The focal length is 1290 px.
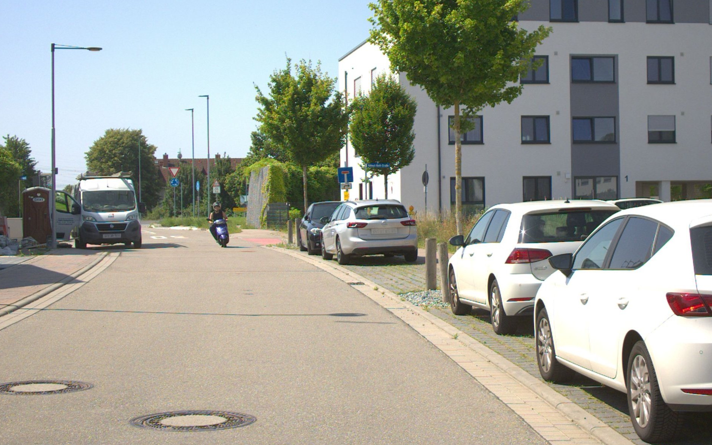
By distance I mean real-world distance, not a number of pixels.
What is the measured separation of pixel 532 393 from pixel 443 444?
231 centimetres

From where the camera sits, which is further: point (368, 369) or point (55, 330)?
point (55, 330)

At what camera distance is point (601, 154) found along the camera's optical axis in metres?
61.1

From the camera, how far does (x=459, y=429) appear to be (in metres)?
8.62

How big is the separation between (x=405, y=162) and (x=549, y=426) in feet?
138

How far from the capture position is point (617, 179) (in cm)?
6144

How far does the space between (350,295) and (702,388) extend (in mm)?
13700

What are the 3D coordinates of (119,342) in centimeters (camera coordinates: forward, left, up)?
(1368, 252, -126)

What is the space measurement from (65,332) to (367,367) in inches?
176

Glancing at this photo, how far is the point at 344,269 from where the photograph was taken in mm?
28213

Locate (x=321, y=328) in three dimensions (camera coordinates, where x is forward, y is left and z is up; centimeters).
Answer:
(1529, 41, -125)

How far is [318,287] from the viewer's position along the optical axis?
74.7ft

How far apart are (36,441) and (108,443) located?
455 millimetres

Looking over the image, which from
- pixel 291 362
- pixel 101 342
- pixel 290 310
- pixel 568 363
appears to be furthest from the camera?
pixel 290 310

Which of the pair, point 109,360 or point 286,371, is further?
point 109,360

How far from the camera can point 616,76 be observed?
208 ft

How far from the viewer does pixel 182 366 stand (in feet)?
38.6

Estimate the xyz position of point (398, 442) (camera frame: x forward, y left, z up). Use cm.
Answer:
(809, -27, -138)

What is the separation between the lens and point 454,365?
11.9m

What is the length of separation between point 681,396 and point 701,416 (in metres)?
0.16

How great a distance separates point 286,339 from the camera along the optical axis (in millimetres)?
14042

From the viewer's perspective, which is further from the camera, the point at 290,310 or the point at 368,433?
the point at 290,310

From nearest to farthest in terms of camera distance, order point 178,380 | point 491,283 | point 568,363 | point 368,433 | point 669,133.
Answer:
point 368,433, point 568,363, point 178,380, point 491,283, point 669,133
